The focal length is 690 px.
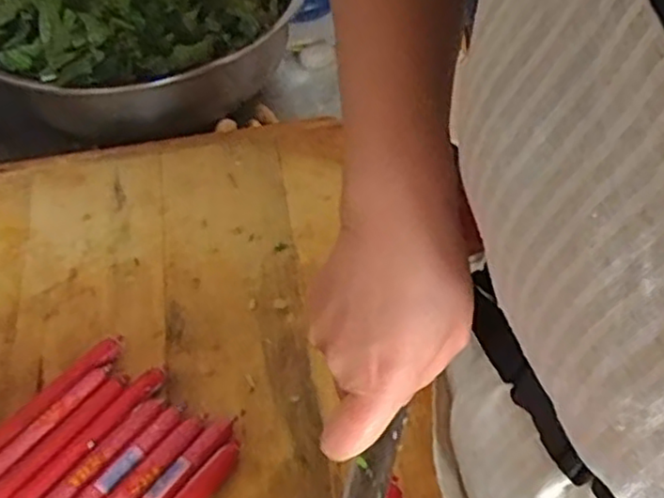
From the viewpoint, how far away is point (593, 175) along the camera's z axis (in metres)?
0.193

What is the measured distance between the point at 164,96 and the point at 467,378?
476 millimetres

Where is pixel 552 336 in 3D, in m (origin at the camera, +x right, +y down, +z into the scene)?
(0.071, 0.028, 0.218)

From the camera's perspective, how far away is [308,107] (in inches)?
64.22

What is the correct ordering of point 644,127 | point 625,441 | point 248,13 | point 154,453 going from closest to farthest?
point 644,127, point 625,441, point 154,453, point 248,13

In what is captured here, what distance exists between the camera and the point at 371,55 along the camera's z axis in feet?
1.229

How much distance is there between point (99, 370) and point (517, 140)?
395mm

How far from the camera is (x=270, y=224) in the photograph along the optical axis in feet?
2.082

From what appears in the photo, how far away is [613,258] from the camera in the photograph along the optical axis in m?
0.186

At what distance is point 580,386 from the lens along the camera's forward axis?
0.210 m

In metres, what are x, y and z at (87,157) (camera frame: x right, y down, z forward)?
(-0.247, -0.091, 0.707)

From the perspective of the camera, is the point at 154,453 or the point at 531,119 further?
the point at 154,453

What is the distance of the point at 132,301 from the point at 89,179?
0.167m

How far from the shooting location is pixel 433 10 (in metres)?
0.373

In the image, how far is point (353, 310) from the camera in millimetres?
315

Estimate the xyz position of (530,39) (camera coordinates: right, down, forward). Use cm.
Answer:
(6.0, -6.3, 21.1)

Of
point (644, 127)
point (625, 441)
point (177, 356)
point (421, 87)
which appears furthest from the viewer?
point (177, 356)

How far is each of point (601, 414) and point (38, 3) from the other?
70.8cm

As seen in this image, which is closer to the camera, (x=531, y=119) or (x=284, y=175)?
(x=531, y=119)

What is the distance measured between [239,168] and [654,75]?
0.542 metres

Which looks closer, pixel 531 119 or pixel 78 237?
pixel 531 119

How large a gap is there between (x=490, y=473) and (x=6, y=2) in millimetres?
683

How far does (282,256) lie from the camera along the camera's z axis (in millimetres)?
601
